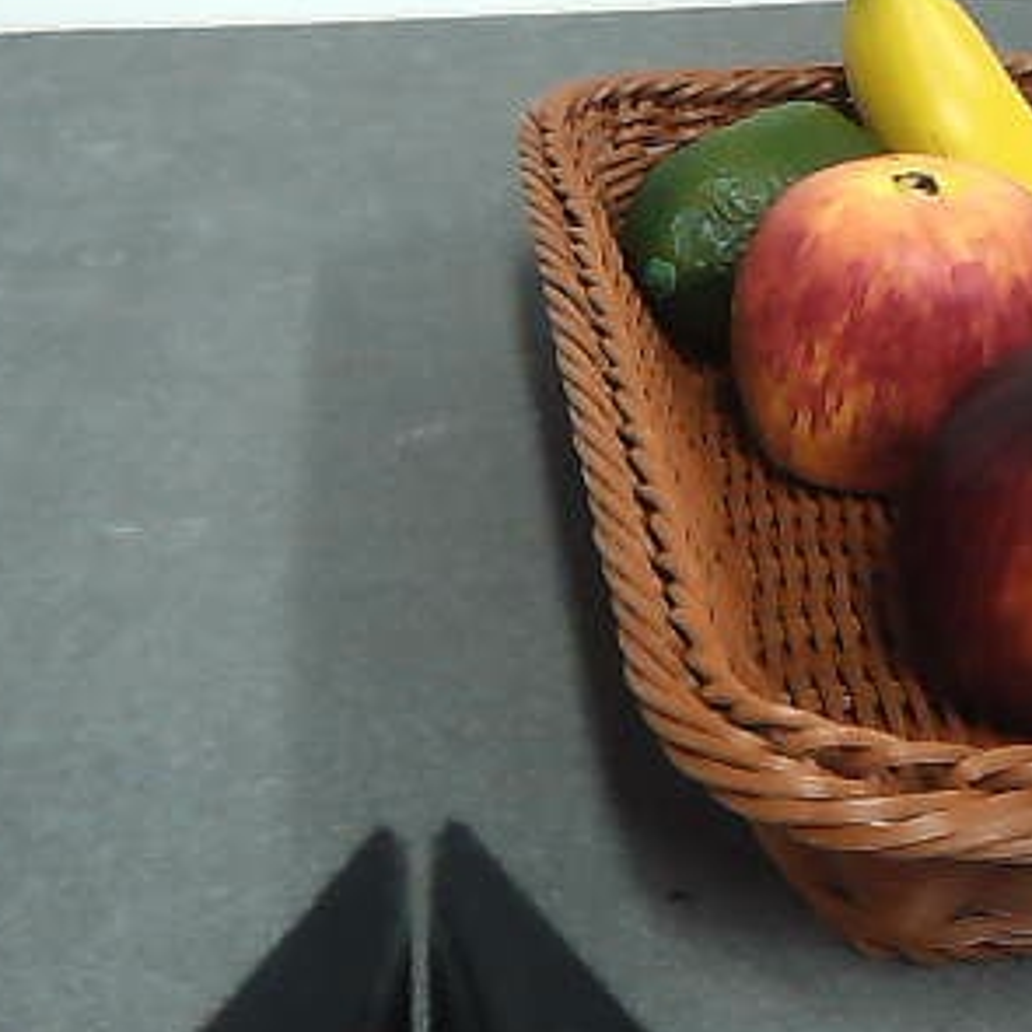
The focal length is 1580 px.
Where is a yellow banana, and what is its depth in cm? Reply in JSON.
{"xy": [928, 78], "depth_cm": 39.8}
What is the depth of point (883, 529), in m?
0.348
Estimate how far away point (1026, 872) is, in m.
0.240
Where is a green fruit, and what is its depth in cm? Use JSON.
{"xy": [701, 201], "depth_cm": 39.0}
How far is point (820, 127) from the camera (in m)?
0.405
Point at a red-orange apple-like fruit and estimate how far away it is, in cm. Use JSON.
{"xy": [904, 271], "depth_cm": 32.2}
